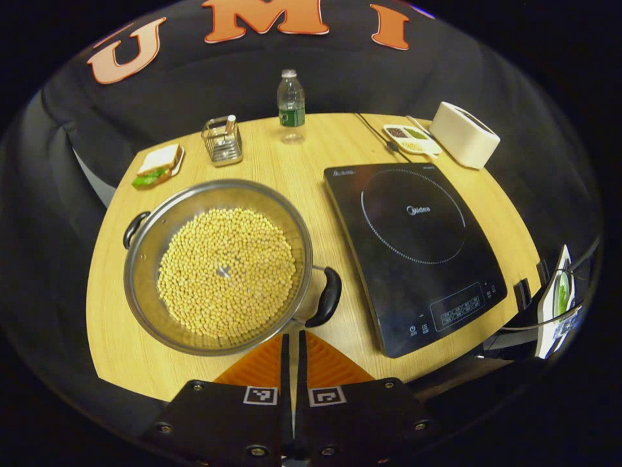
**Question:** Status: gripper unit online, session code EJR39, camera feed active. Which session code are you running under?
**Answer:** My session code is EJR39.

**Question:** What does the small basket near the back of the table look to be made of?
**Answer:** Metal wire

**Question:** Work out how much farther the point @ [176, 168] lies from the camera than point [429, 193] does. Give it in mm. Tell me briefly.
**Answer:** Depth difference is 109 mm.

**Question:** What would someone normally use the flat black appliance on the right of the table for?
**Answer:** Heating pots and pans for cooking

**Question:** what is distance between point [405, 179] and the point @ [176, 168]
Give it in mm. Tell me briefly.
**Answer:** Approximately 512 mm.

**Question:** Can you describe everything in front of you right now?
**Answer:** I'm looking at a wooden-topped table with a two-handled pot full of yellow beans on the left and a black cooktop on the right. Toward the back there are a sandwich, a small wire basket, a bottle with a green label and a white box-shaped item. Dark fabric hangs behind the table with large orange-red letters on it, and my two gripper fingers show at the bottom.

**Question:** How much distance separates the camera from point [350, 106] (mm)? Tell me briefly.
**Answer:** Estimated at 530 mm.

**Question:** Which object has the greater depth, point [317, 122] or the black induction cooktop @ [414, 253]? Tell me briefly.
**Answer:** Looks like point [317, 122].

